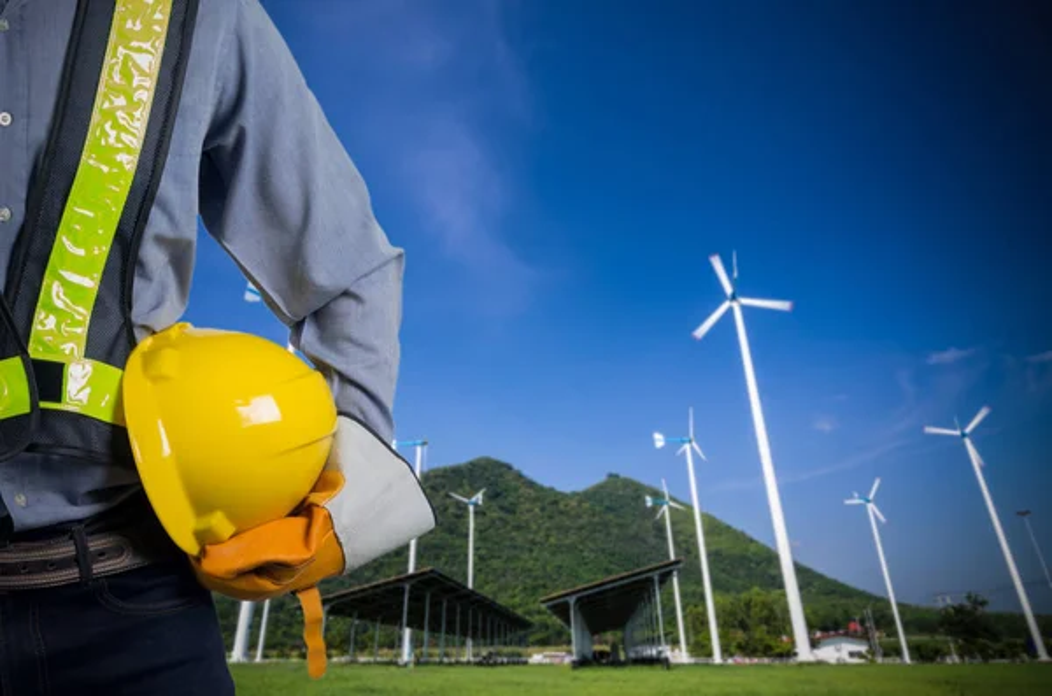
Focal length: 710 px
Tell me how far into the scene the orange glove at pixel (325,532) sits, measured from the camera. roughly 76.8 centimeters
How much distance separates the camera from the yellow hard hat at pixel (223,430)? roughly 76.8 centimeters
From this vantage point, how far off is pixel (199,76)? roughly 80.0 centimeters
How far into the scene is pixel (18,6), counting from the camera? roughly 77.4 centimeters
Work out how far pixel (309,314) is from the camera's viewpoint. roughly 82.3 centimeters
